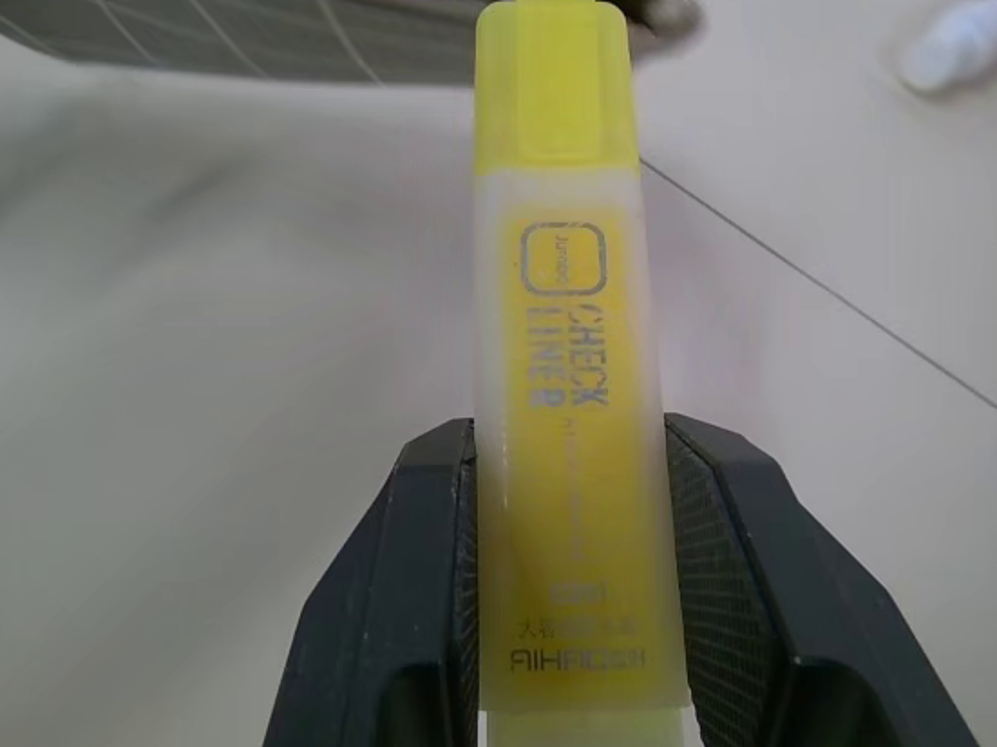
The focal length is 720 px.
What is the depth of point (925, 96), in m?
0.367
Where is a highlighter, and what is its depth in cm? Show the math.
Location: (569, 306)
Opposite edges: (481, 383), (658, 379)
Span in pixels = sqrt((658 - 481)^2 + (383 - 379)^2) = 177 px
True span: about 2.2 cm
Depth = focal length * true span / span in pixels = 720 * 2.2 / 177 = 8.9 cm
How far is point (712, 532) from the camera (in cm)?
7.2
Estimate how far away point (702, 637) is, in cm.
7.4
